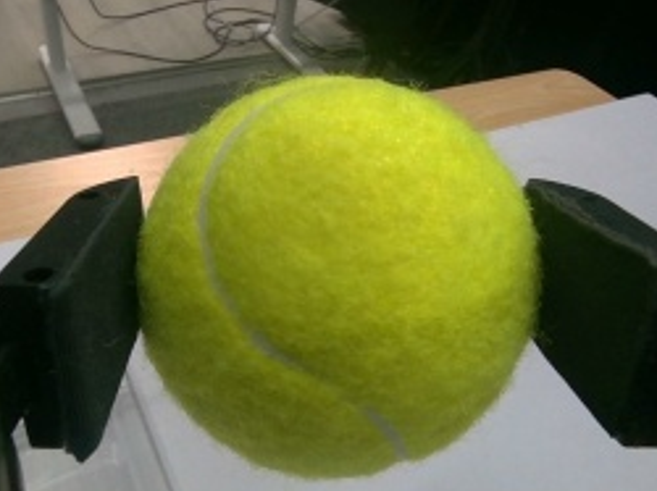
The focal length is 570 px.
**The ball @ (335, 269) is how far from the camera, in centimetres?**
8.4

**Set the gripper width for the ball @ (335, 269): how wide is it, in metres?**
0.068

